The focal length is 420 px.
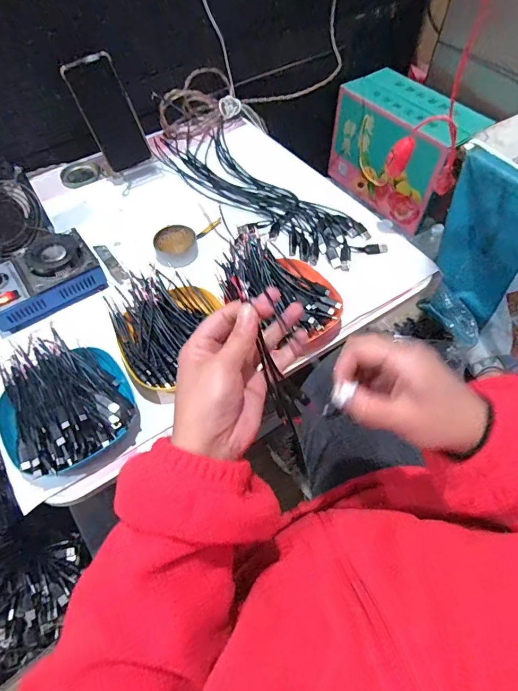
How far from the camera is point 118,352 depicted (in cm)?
49.6

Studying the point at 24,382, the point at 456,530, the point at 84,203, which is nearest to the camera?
the point at 456,530

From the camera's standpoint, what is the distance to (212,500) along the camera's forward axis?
27.4cm

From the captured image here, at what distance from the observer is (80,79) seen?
0.640 m

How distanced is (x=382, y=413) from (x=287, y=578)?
14.8cm

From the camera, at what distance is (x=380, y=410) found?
0.306 m

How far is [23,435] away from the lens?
0.425 m

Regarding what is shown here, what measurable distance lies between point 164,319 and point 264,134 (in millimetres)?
501

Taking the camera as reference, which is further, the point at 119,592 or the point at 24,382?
the point at 24,382

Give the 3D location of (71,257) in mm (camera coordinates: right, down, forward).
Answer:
(-253, -119, 561)

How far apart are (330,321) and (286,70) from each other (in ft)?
2.200

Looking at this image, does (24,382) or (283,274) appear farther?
(283,274)

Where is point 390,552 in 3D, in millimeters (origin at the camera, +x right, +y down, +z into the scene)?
(101, 159, 318)

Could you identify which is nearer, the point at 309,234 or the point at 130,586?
the point at 130,586

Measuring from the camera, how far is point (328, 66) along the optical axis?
0.888m

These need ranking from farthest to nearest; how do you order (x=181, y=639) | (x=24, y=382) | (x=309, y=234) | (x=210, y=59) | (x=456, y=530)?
1. (x=210, y=59)
2. (x=309, y=234)
3. (x=24, y=382)
4. (x=456, y=530)
5. (x=181, y=639)

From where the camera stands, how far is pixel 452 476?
0.328 m

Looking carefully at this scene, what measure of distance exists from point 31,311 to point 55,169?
33.9cm

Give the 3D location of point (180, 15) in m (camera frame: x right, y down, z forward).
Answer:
(-0.134, -0.563, 0.709)

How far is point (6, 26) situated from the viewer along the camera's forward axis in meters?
0.616

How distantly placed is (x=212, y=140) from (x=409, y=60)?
591 millimetres

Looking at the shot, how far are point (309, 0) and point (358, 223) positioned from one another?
0.519 meters

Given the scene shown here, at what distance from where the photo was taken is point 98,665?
0.857 ft
